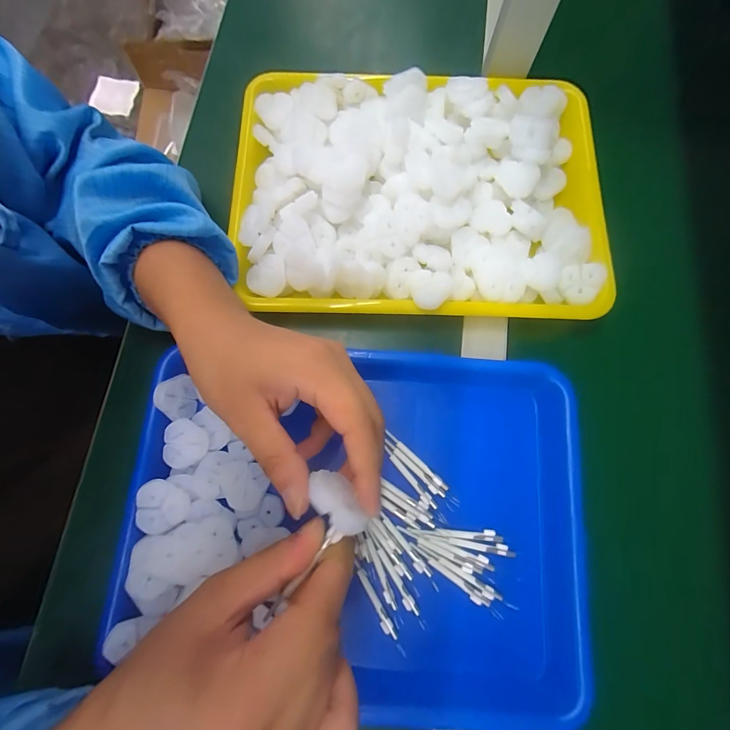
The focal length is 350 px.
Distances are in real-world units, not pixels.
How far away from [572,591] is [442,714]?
122 millimetres

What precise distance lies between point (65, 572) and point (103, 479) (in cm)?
7.4

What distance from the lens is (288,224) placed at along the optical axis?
0.989ft

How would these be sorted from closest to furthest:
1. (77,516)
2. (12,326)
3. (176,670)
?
1. (176,670)
2. (12,326)
3. (77,516)

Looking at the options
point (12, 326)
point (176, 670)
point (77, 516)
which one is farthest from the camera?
point (77, 516)

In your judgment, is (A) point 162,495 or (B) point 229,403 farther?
(A) point 162,495

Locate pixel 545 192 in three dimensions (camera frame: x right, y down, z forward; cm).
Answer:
(17.3, -16.5, 33.9)

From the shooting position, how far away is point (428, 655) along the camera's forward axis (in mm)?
254

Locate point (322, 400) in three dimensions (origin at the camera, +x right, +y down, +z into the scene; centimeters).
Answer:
(-2.2, 1.8, 18.4)

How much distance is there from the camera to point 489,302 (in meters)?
0.303

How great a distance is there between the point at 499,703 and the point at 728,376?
1.111m

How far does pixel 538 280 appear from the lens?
0.979ft

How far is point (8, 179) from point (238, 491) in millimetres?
254

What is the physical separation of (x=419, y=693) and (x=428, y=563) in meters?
0.077

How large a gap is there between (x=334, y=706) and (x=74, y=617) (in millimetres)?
234

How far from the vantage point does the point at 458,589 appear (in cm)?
26.7

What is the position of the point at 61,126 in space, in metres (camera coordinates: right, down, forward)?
(-0.205, -0.161, 0.239)

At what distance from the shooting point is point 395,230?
0.992 feet

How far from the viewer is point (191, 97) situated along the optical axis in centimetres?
67.2

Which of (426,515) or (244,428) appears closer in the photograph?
(244,428)

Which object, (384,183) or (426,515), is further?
(384,183)

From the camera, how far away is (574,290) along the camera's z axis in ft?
1.023

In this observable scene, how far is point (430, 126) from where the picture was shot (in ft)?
1.057
